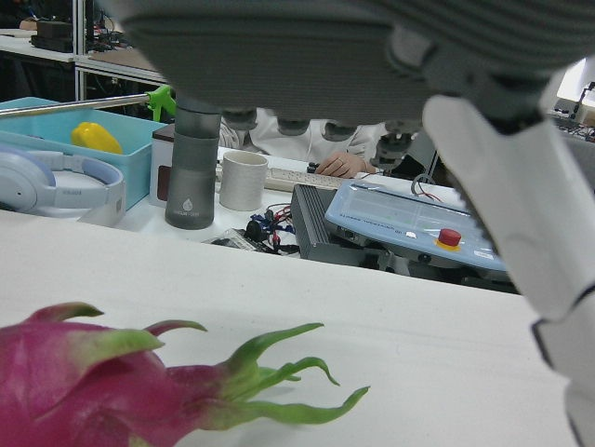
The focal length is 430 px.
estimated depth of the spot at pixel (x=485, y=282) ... 22.6 in
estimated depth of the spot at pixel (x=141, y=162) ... 27.9 in
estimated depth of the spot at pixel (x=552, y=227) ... 2.7 in
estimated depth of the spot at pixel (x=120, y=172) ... 24.9 in
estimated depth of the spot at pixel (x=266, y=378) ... 10.2 in
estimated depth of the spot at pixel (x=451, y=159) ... 3.1 in
